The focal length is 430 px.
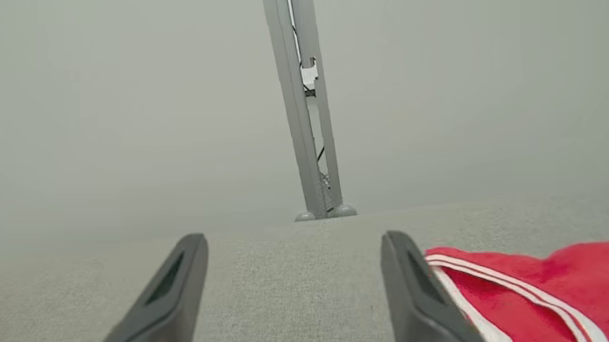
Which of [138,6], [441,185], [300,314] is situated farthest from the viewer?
[441,185]

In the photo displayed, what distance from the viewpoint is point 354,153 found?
2.444 feet

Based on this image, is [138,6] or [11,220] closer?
[138,6]

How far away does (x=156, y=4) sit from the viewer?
661 millimetres

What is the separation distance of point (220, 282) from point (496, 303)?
0.718ft

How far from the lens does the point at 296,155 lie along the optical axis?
0.745 metres

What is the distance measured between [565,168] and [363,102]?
13.69 inches

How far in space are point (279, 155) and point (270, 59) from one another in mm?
162

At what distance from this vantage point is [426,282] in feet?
0.295

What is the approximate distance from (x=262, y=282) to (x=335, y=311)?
7.8 cm

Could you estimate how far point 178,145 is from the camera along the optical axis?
0.744 meters

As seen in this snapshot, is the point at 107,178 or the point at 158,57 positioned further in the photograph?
the point at 107,178

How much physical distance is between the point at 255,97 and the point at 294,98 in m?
0.064

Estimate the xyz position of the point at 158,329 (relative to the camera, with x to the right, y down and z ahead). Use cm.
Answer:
(-2.6, 2.8, 7.5)

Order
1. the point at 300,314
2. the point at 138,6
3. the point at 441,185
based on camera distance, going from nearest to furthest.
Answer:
the point at 300,314 → the point at 138,6 → the point at 441,185

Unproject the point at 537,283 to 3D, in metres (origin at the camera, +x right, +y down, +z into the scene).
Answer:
(0.148, 0.072, 0.280)

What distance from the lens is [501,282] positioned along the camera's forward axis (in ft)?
0.909

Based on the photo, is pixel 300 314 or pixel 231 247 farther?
pixel 231 247

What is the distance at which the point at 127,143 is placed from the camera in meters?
0.746

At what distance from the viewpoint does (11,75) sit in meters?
0.712

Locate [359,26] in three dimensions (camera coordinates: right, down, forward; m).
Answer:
(0.084, -0.219, 0.663)

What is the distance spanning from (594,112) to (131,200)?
788mm

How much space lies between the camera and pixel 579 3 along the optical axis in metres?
0.620
